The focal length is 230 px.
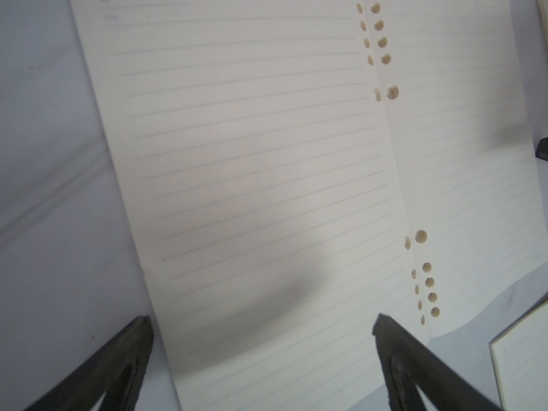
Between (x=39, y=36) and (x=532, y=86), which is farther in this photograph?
(x=532, y=86)

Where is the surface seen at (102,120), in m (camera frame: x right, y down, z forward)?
(-0.069, -0.032, 0.089)

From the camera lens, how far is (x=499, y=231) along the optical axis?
0.580ft

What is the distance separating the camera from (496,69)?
17.9 cm

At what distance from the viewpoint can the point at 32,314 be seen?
0.267 ft

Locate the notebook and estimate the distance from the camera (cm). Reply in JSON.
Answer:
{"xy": [259, 160], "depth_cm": 11.2}

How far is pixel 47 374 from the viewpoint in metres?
0.083

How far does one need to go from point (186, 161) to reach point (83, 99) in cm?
4.4

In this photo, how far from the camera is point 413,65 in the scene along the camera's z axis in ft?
0.483

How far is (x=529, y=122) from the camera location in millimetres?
195

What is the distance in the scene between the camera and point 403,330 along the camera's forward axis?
84 mm

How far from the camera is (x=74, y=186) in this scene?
0.086 metres

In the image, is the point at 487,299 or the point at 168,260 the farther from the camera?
the point at 487,299

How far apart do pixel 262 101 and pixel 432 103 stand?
117 millimetres

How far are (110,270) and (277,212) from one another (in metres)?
0.075

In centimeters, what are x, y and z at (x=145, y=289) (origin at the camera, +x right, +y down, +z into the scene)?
(-5.4, 3.3, 9.5)

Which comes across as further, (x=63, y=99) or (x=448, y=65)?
(x=448, y=65)
